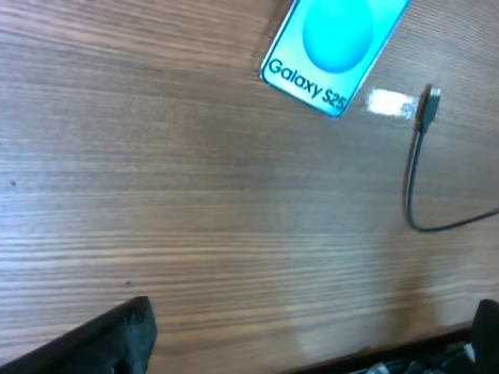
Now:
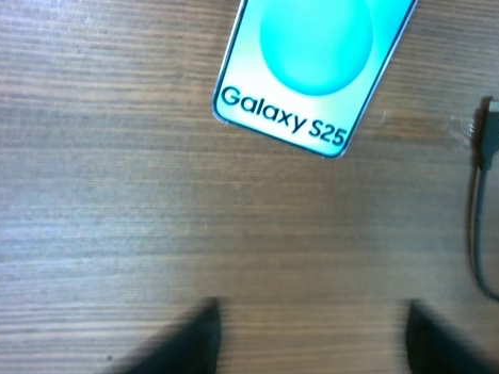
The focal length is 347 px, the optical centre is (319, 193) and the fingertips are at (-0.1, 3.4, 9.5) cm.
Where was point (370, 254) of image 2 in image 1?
[343, 193]
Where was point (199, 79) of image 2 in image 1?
[251, 50]
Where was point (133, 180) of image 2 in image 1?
[185, 125]
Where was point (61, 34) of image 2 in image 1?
[155, 2]
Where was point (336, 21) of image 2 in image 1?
[351, 21]
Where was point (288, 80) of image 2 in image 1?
[316, 59]
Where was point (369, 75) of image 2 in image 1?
[367, 61]
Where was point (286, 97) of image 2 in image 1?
[312, 71]
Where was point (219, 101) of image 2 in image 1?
[266, 69]
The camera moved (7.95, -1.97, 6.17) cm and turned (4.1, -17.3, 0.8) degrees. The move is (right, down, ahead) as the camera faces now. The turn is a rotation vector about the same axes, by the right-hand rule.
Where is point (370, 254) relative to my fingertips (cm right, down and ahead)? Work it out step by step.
Same point in image 1: (343, 193)
Lens distortion: small
Corrected for the turn = (343, 193) rotated by (-4.1, 17.3, -0.8) degrees = (454, 218)
Disparity in x = 454 - 370 = 84 px
Pixels from centre = 454 - 319 = 135 px
Depth = (focal length * move right - pixels from centre * move ahead) / disparity = (347 * 7.95 - 135 * 6.17) / 84 = (2758.65 - 832.95) / 84 = 1925.7 / 84 = 22.9 cm
Right of the camera = (x - centre x) * depth / focal length = (370 - 319) * 22.9 / 347 = 3.4 cm
Down from the camera = (y - centre y) * depth / focal length = (254 - 193) * 22.9 / 347 = 4.0 cm
Offset = (right, down, depth) - fingertips = (3.4, 4.0, 22.9) - (-0.1, 3.4, 9.5) = (3.5, 0.6, 13.4) cm
Between the fingers? no
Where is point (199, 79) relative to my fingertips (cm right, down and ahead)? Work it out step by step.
Same point in image 1: (251, 50)
Lens distortion: small
Corrected for the turn = (251, 50) rotated by (-4.1, 17.3, -0.8) degrees = (355, 80)
Disparity in x = 355 - 199 = 156 px
Pixels from centre = 355 - 319 = 36 px
Depth = (focal length * move right - pixels from centre * move ahead) / disparity = (347 * 7.95 - 36 * 6.17) / 156 = (2758.65 - 222.12) / 156 = 2536.53 / 156 = 16.3 cm
Right of the camera = (x - centre x) * depth / focal length = (199 - 319) * 16.3 / 347 = -5.6 cm
Down from the camera = (y - centre y) * depth / focal length = (79 - 193) * 16.3 / 347 = -5.4 cm
Offset = (right, down, depth) - fingertips = (-5.6, -5.4, 16.3) - (-0.1, 3.4, 9.5) = (-5.5, -8.8, 6.8) cm
Between the fingers? no
